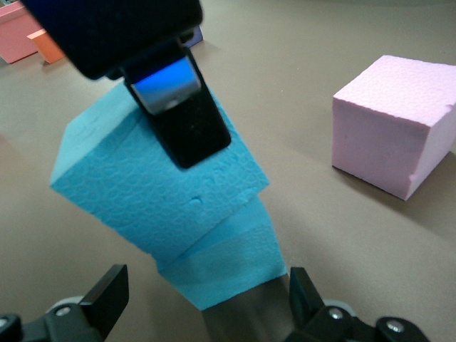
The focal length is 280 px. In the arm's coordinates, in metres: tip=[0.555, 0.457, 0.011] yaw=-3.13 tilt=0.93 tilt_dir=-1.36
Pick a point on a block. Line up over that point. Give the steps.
Block: at (395, 113)
Going straight down, the gripper lands at: (211, 272)
Offset right in the picture ~ 0.123 m
Offset up in the picture ~ 0.061 m
Picture right, in the arm's axes = (cos(yaw), sin(yaw)) = (cos(-3.13), sin(-3.13)) = (-1.000, -0.012)
Picture up, in the arm's axes = (-sin(yaw), cos(yaw)) = (0.012, -1.000)
Move = offset right * picture right + offset up * picture up = 0.123 * (-1.000, -0.012) + 0.061 * (0.012, -1.000) = (-0.122, -0.062) m
Target = tip + move = (0.555, 0.457) + (-0.122, -0.062) = (0.433, 0.395) m
Distance to move = sqrt((-0.122)**2 + (-0.062)**2) = 0.137 m
Lined up before the move (within 0.02 m)? 0.137 >= 0.02, so no
